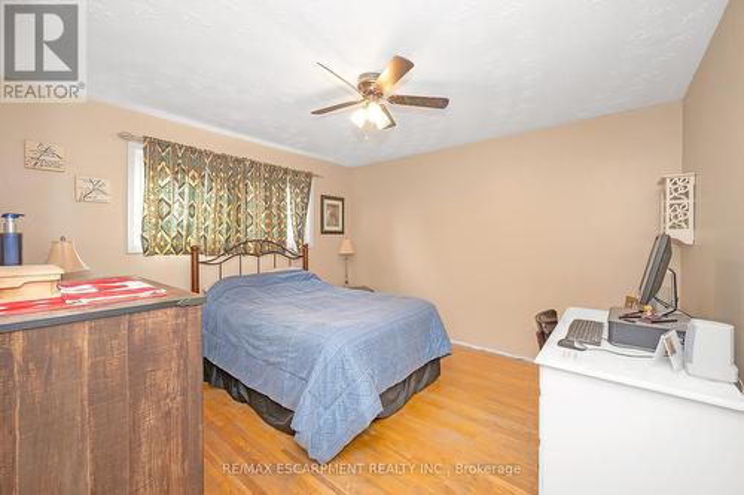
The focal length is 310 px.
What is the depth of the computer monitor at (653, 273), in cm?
147.3
